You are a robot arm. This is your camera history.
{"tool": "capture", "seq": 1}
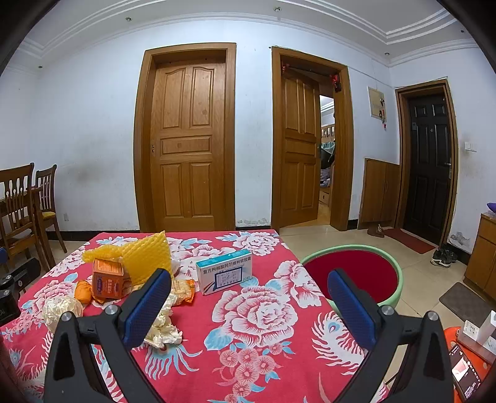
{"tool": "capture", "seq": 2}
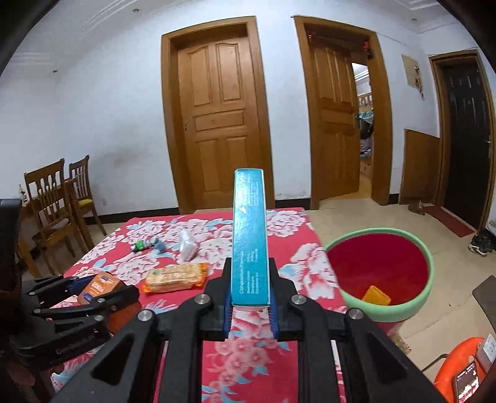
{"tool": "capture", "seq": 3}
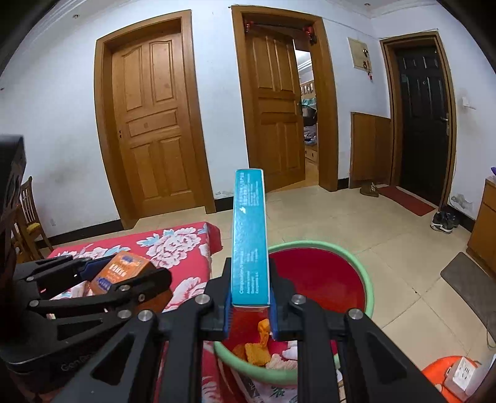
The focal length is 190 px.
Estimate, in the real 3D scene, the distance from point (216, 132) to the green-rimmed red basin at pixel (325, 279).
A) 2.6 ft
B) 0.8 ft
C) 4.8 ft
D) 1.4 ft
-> C) 4.8 ft
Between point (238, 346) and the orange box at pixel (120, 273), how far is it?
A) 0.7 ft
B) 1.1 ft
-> B) 1.1 ft
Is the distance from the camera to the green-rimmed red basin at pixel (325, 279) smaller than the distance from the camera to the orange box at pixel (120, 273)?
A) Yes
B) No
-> B) No
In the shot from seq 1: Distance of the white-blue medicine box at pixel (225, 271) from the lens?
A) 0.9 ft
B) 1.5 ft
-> A) 0.9 ft
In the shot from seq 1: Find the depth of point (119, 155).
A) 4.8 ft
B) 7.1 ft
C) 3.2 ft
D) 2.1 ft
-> A) 4.8 ft
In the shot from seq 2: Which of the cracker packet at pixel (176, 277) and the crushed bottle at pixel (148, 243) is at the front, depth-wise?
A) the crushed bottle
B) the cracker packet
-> B) the cracker packet
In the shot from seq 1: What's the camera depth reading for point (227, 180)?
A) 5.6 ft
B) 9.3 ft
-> A) 5.6 ft
